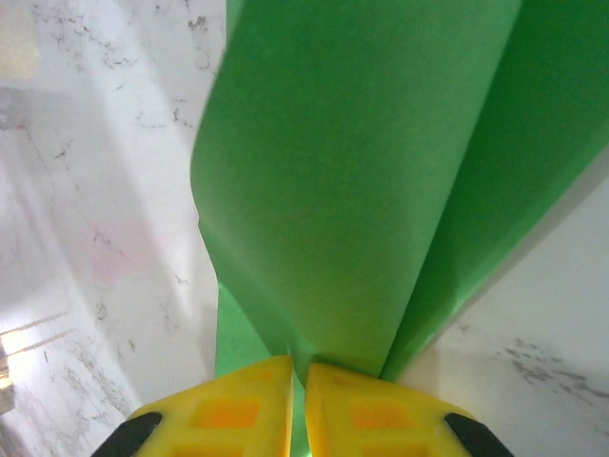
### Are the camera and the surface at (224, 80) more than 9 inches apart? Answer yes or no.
No

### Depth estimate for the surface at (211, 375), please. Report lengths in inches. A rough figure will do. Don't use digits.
Five inches

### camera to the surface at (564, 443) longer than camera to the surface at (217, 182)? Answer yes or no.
No

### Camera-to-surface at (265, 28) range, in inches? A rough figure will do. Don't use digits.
Three inches

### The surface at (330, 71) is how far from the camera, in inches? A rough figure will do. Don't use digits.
Three inches

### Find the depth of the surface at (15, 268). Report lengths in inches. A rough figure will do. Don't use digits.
Ten inches

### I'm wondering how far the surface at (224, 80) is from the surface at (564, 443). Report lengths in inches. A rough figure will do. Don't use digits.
Four inches

